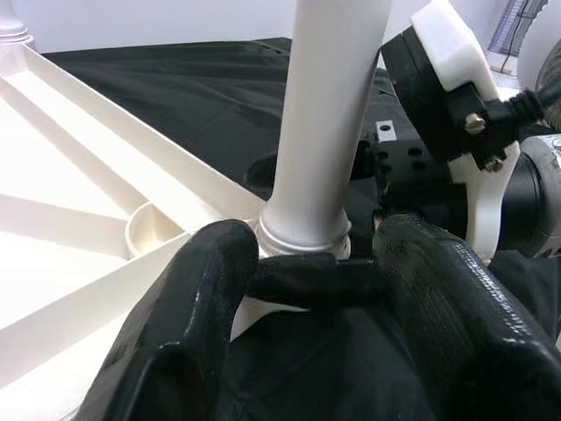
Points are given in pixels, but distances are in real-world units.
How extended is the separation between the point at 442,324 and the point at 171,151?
19.1 centimetres

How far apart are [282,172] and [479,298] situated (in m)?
0.113

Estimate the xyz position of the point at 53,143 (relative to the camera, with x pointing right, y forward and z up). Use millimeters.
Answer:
(-169, 261, 49)

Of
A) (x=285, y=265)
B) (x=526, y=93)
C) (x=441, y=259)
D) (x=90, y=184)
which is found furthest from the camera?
(x=90, y=184)

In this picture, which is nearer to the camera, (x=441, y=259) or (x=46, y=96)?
(x=441, y=259)

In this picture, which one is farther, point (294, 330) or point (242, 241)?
point (294, 330)

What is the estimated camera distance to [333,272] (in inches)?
5.96

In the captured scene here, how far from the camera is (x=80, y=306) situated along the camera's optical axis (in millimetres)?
127

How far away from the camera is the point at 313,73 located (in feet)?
0.444

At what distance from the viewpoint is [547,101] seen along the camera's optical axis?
4.46 inches

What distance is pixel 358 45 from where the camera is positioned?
0.424 ft

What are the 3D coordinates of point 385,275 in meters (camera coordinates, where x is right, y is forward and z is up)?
(0.027, 0.094, -0.017)

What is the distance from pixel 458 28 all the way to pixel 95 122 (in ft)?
0.825

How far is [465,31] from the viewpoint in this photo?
0.105 meters

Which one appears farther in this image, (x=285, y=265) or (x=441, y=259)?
(x=285, y=265)

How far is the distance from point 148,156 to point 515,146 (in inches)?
7.99

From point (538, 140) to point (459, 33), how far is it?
0.083 m

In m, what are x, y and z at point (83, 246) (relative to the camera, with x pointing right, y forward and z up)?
(-0.102, 0.182, -0.018)

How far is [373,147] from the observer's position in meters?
0.158

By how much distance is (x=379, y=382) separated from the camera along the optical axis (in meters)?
0.157

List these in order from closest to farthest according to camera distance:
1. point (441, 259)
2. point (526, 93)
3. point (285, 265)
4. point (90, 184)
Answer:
1. point (441, 259)
2. point (526, 93)
3. point (285, 265)
4. point (90, 184)

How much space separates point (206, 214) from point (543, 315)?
0.680 ft

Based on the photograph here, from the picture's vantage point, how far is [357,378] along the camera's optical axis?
158mm
